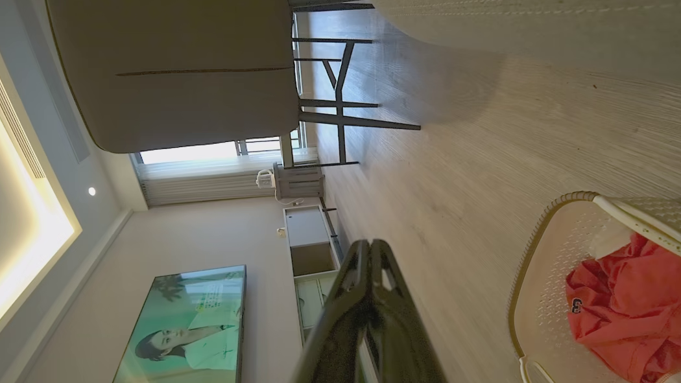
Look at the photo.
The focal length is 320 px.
> What is the depth value of the television near 177,340 in millimetres? Format: JSON
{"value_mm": 2219}
> What is the depth value of point 181,76 in millimetres? Format: JSON
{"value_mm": 844}
> What is the depth value of point 639,218 in millimetres? Format: JSON
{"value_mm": 291}
> What is the depth value of point 265,360 in millimetres? Format: JSON
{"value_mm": 2092}
> What is the depth value of point 543,70 in millimetres? Format: JSON
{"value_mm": 546}
> What is the depth value of point 477,266 in millimetres? Format: JSON
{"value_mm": 836}
> I need to know: is point 573,335 nearer the camera than point 643,347 is? Format: JSON
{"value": false}
> What's the straight distance from the television near 177,340 over to point 181,76 in millimetres? Format: JSON
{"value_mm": 2019}
